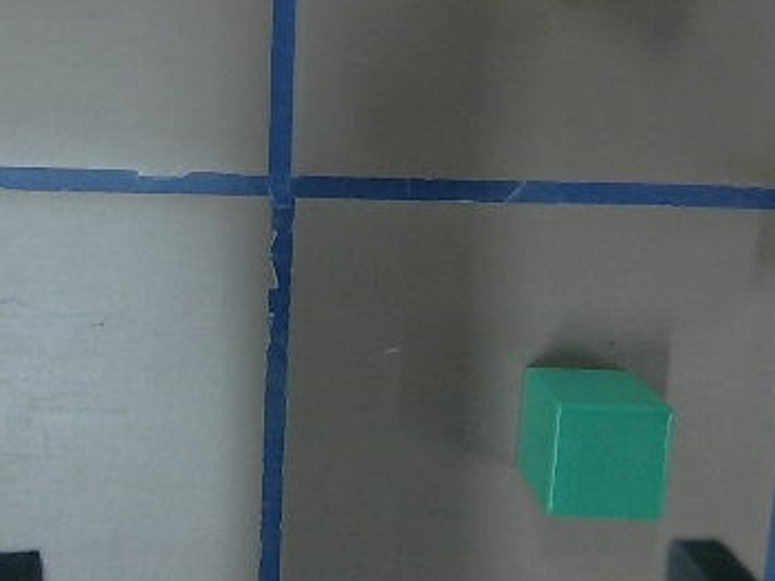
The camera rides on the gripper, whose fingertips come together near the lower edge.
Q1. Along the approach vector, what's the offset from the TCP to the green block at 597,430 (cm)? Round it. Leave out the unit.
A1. 25

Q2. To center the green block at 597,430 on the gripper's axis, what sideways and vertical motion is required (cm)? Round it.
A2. right 12 / down 7

